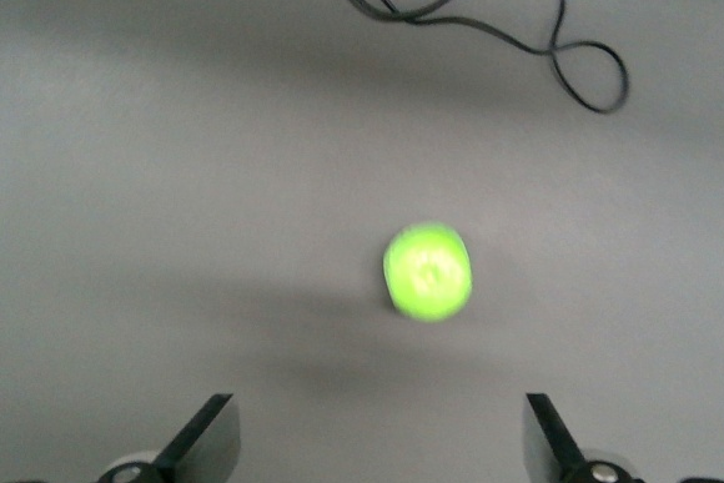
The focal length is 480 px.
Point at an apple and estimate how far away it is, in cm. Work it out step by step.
Location: (427, 268)
Endpoints: (416, 225), (439, 320)
Apparent span = sqrt((439 - 416)^2 + (320 - 225)^2) = 98 px
Real span: about 7.3 cm
Depth = focal length * real span / apparent span = 480 * 7.3 / 98 = 35.8 cm
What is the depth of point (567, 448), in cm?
11.5
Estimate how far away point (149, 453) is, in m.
0.423
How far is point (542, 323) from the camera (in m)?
0.409
